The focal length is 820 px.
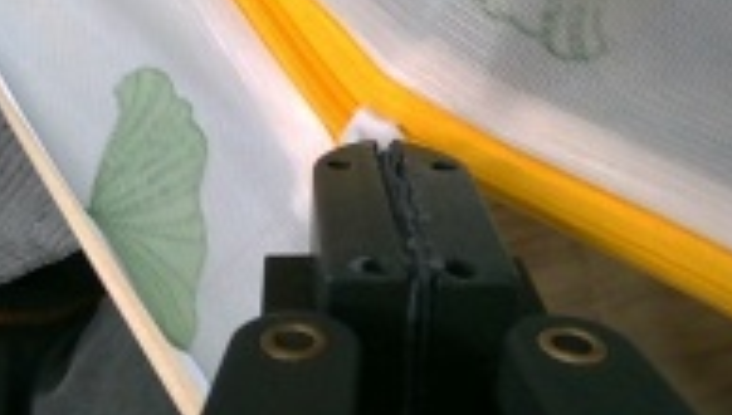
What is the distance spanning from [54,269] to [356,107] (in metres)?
0.283

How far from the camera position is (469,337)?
0.080 metres

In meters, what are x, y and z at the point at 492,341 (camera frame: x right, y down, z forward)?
(0.012, 0.013, 0.080)

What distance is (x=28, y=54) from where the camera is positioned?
23.3cm

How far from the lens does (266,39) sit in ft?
0.557

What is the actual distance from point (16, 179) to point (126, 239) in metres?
0.216

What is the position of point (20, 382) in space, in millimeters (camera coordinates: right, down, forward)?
(-151, 76, 352)

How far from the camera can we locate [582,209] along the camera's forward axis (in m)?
0.117

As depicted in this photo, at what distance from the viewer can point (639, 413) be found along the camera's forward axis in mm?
64

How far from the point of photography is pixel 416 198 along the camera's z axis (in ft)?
0.313

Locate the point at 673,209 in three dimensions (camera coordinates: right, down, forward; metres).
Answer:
(0.039, 0.000, 0.109)

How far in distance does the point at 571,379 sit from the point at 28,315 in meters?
0.344

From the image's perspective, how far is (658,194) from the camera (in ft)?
0.364

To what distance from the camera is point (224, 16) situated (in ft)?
0.581

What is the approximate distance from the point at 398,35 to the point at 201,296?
84mm

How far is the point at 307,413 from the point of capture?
0.209ft

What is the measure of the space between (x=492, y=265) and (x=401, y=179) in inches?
1.05

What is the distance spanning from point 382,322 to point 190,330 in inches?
4.96
